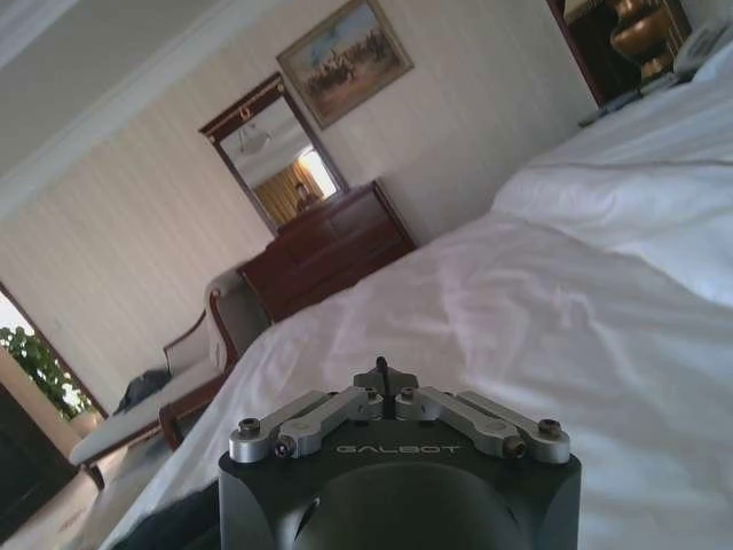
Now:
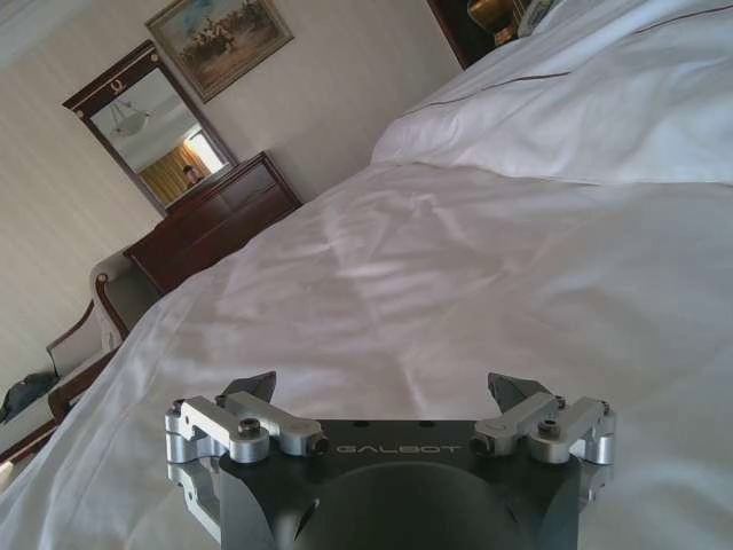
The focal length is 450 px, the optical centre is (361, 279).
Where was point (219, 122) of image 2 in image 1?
[334, 148]
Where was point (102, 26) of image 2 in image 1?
[238, 60]
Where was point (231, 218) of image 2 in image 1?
[338, 243]
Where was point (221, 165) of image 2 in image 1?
[333, 189]
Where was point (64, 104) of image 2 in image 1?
[199, 130]
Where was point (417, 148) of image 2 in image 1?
[554, 211]
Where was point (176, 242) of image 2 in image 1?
[284, 263]
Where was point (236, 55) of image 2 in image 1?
[356, 84]
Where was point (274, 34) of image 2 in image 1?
[395, 64]
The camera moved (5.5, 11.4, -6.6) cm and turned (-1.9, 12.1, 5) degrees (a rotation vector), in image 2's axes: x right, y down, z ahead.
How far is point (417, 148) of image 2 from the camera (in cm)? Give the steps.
Same point in image 1: (554, 211)
Lens distortion: small
With the camera's turn undone = (554, 211) rotated by (1.9, -12.1, -5) degrees = (444, 189)
Shift in y = 189 - 148 = 41 px
Pixels from centre = 189 - 279 = -90 px
Depth = (focal length · move down - pixels from centre · move ahead) / shift = (450 · 11.4 - (-90) · (-6.6)) / 41 = (5130 - 594) / 41 = 4536 / 41 = 110.6 cm
